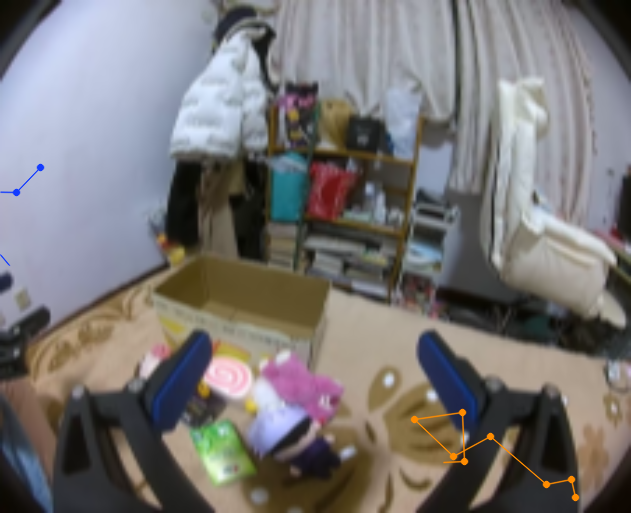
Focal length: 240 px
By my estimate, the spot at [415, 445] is 23.1 centimeters from the camera.
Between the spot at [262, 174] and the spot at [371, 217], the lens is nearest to the spot at [371, 217].
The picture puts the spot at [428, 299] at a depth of 118.0 centimeters.
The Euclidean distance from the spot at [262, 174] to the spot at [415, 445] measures 136.1 centimeters.
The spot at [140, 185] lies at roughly 100.8 centimeters from the camera.
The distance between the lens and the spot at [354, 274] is 122.4 centimeters.
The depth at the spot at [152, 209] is 110.8 centimeters.
